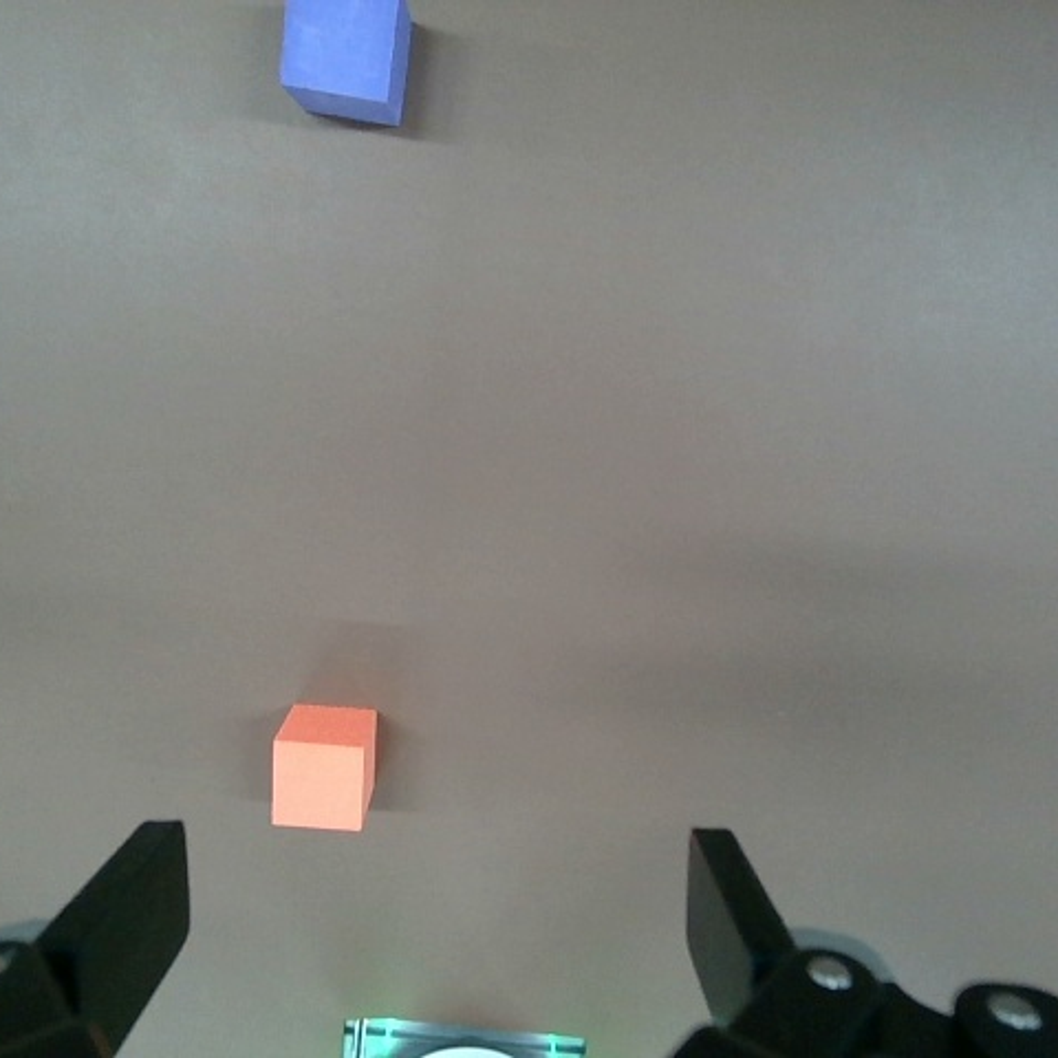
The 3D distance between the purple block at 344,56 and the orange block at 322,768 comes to 42.8cm.
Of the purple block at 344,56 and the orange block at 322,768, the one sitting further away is the orange block.
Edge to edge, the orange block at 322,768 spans 6.9cm.
